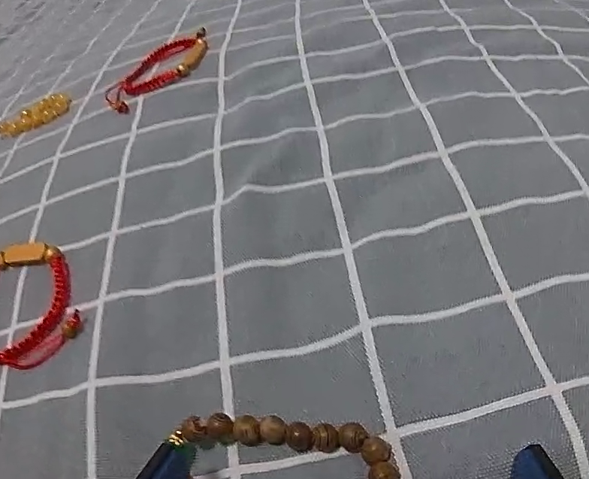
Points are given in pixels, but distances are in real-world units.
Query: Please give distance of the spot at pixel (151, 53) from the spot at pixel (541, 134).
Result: roughly 25.8 centimeters
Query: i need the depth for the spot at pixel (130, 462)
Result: roughly 12.7 centimeters
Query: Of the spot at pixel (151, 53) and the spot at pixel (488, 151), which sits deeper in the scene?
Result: the spot at pixel (151, 53)
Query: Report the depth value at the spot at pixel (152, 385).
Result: roughly 14.5 centimeters
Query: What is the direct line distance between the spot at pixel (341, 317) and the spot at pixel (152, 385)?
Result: roughly 6.7 centimeters
